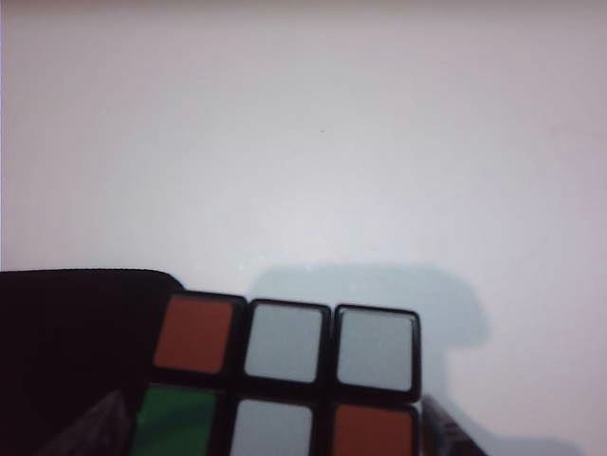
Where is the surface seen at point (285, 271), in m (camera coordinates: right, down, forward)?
(-0.009, 0.017, 0.162)

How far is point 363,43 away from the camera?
0.691 feet

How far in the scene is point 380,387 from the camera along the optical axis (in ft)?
0.303

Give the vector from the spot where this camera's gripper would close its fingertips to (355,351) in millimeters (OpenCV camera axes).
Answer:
(19, -9, 0)

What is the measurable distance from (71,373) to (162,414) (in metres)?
0.078

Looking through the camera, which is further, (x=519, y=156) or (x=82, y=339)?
(x=519, y=156)

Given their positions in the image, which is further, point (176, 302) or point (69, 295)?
point (69, 295)

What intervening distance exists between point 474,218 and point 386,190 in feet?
0.116

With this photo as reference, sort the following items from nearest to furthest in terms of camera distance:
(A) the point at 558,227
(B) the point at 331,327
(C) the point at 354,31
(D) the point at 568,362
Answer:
1. (B) the point at 331,327
2. (D) the point at 568,362
3. (A) the point at 558,227
4. (C) the point at 354,31

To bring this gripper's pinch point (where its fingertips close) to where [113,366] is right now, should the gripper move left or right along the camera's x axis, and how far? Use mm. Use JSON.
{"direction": "left", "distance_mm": 58}

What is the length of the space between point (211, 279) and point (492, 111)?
139mm

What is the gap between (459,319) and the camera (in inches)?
5.96

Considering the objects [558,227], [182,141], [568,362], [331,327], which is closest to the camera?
[331,327]

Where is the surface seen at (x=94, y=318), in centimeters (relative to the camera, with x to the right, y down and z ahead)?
(-7.7, 3.3, 15.5)

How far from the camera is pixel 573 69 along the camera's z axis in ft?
0.647

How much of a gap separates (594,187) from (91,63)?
0.765 ft

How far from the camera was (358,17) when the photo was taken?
21.8 centimetres

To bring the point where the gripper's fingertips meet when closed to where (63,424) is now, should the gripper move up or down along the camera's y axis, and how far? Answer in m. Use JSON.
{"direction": "down", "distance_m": 0.027}

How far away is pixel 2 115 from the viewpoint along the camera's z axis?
0.665 ft

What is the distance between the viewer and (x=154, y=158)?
0.615 ft

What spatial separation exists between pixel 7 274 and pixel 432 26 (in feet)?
0.709

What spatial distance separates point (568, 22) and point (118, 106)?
21.9cm

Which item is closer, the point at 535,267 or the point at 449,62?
the point at 535,267

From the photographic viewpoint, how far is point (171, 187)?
0.181 m

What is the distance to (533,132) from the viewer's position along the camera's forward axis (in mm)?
184

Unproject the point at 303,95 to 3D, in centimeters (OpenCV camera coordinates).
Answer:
(-0.3, -6.0, 19.9)

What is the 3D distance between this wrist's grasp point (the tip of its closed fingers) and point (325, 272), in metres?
0.070
